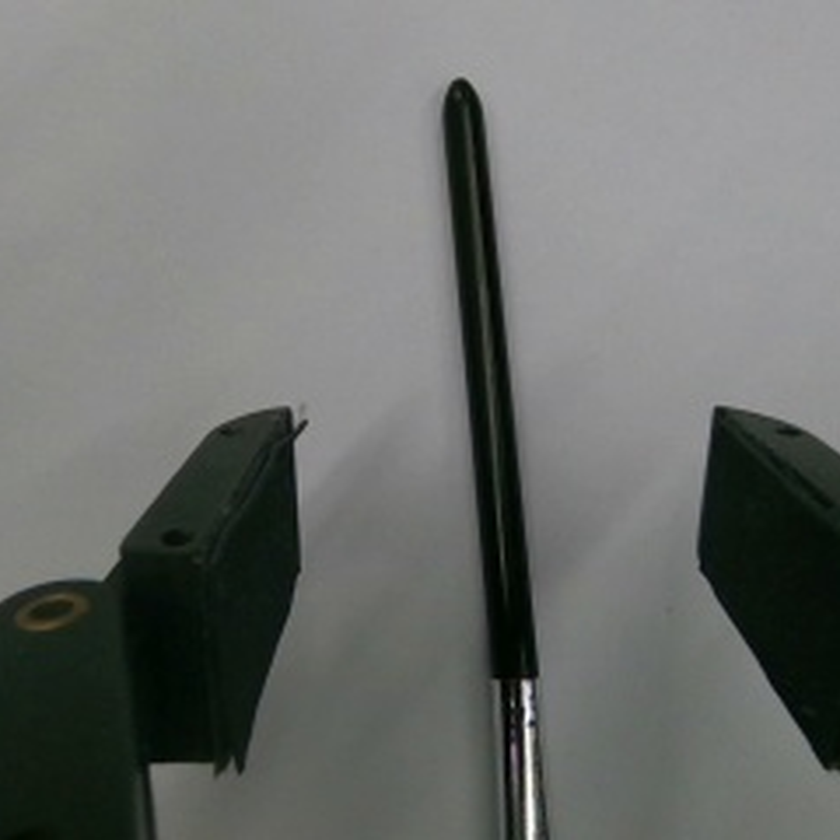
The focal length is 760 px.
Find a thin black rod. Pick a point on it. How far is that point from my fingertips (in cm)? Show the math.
Where the fingertips would meet: at (488, 470), depth ≈ 11.4 cm
Thin black rod: at (488, 372), depth ≈ 12.8 cm
Forward = object depth - fingertip depth = 12.8 - 11.4 = 1.4 cm
Right of the fingertips ≈ 0.1 cm
Down from the fingertips ≈ -1.5 cm
Total distance = sqrt(forward^2 + right^2 + down^2) = sqrt(1.4^2 + 0.1^2 + (-1.5)^2) = 2.1 cm
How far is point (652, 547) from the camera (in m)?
0.126
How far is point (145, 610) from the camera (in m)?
0.066
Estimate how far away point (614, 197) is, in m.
0.135
